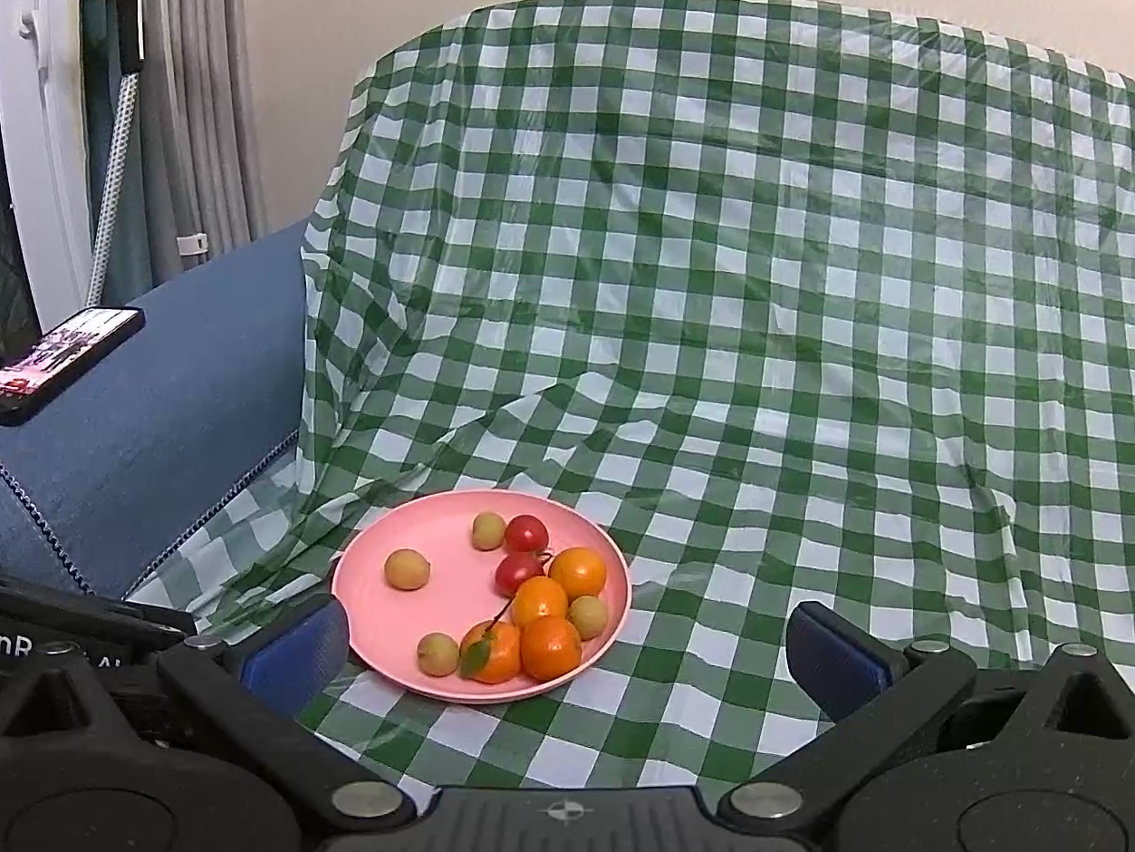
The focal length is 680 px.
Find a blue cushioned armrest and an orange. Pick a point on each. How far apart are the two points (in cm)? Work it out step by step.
Blue cushioned armrest: pixel (84, 493), depth ≈ 35.2 cm
Orange: pixel (553, 640), depth ≈ 38.3 cm
Offset in the image plane ≈ 31.0 cm
Depth offset = 38.3 - 35.2 = 3.1 cm
Straight-line distance = √(offset in the image plane² + depth offset²) = √(31.0² + 3.1²) = 31.2 cm
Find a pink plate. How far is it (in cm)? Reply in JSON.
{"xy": [386, 620], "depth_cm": 43.3}
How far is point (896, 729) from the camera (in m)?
0.07
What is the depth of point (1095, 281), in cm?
57.6
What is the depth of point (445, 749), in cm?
35.7
